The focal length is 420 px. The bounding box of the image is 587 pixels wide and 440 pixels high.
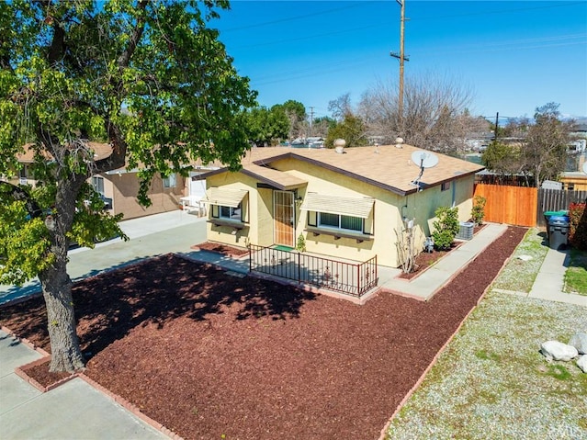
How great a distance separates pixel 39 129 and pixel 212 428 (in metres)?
5.34

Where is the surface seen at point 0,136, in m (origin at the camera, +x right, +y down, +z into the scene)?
(-4.07, -1.16, 5.84)

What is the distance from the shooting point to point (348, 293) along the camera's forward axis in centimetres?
1099

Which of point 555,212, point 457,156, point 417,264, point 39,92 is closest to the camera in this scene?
point 39,92

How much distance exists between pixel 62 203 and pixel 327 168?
8.51 meters

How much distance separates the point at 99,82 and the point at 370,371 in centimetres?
669

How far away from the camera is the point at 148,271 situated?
529 inches

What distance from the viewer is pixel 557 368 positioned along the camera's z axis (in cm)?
766

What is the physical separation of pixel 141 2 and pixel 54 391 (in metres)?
6.55

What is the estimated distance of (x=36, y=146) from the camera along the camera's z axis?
23.9 ft

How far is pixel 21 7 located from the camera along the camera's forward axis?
6511 mm

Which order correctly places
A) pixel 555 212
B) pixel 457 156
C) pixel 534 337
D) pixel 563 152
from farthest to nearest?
pixel 457 156
pixel 563 152
pixel 555 212
pixel 534 337

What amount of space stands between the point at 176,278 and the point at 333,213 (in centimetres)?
524

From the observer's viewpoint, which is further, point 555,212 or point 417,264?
point 555,212

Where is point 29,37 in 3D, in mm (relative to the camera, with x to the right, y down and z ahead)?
(-4230, -2933, 6753)

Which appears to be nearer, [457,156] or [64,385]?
[64,385]

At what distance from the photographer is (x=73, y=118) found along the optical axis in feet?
20.5

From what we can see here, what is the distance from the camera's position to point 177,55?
724 cm

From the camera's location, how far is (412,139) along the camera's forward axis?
30.8m

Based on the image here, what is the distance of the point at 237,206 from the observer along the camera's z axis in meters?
15.0

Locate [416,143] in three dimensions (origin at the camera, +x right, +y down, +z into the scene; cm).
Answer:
(900, -558, 3081)

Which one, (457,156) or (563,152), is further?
(457,156)

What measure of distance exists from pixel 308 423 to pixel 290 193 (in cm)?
989
